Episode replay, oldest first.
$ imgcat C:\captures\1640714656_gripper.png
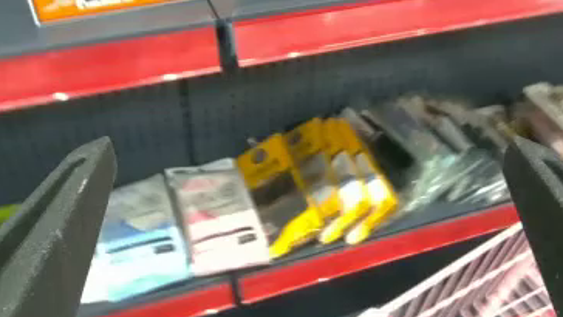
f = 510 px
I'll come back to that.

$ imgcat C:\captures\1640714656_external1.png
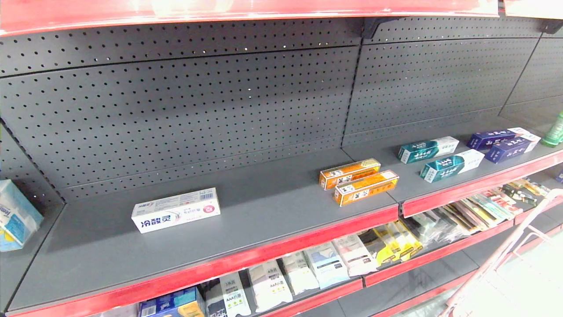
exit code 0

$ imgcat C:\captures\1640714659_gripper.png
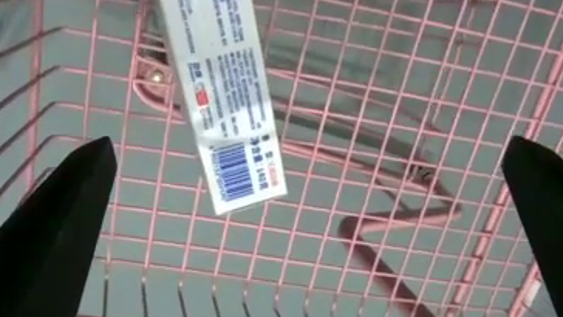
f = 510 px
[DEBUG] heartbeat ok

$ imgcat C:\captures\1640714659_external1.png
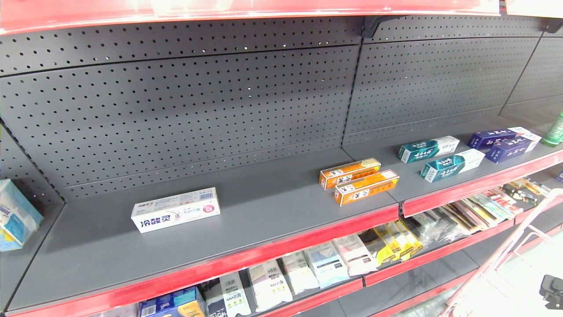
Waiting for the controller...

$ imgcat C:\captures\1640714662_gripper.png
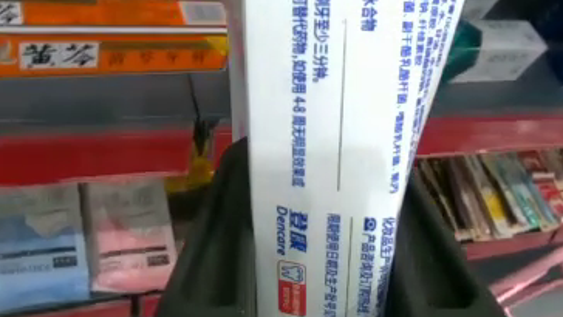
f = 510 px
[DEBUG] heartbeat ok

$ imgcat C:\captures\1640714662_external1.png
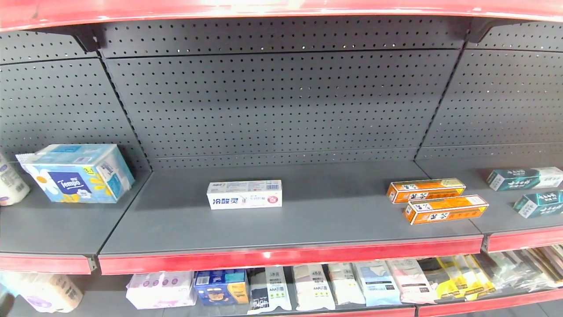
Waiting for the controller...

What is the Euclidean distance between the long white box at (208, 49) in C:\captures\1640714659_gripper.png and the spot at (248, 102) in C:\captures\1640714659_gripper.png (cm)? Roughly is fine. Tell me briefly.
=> Somewhere around 3 cm.
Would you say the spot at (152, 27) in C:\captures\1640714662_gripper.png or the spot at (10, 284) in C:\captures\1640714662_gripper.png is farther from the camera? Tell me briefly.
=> The spot at (10, 284) in C:\captures\1640714662_gripper.png.
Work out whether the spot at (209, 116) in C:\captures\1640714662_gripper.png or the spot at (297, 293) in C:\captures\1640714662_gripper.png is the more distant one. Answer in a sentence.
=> The farther one is the spot at (209, 116) in C:\captures\1640714662_gripper.png.
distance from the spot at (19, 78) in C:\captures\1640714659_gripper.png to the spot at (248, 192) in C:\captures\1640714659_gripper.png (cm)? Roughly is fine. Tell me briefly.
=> approx 74 cm
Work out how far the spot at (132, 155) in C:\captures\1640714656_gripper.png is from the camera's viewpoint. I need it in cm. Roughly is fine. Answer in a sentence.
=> Its depth is about 86 cm.
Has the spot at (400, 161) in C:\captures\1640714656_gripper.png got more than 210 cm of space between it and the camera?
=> no
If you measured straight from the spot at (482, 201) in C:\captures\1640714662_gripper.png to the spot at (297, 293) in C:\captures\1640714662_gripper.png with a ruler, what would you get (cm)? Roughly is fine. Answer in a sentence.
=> My estimate is 98 cm.
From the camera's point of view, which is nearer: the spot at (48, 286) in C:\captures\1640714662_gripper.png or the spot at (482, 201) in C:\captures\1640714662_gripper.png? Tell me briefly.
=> The spot at (48, 286) in C:\captures\1640714662_gripper.png, I think.
